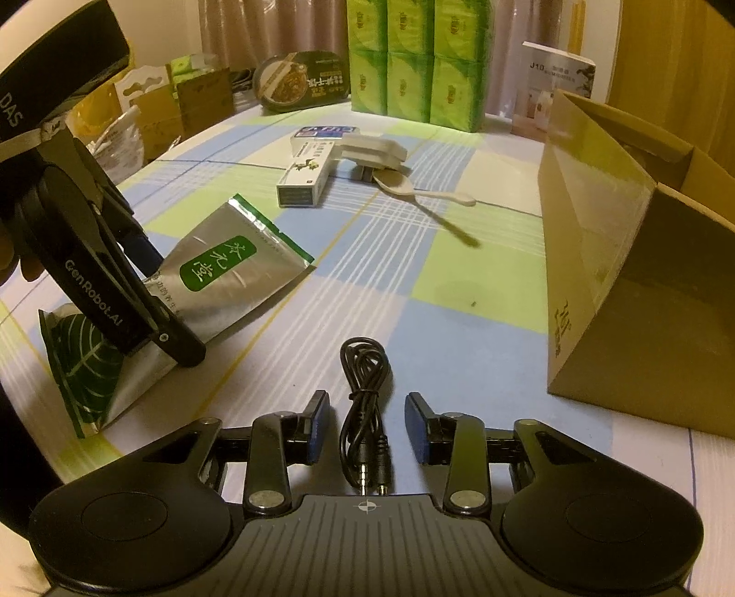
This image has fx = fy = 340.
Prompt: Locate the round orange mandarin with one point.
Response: Not in frame.

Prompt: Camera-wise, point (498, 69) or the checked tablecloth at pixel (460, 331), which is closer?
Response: The checked tablecloth at pixel (460, 331).

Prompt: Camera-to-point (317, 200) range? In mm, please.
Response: 318 mm.

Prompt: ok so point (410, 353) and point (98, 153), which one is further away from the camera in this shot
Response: Point (98, 153).

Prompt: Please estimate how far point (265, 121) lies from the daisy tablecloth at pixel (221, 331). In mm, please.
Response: Not in view.

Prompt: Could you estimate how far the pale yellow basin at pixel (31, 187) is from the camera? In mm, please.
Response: No pale yellow basin in view.

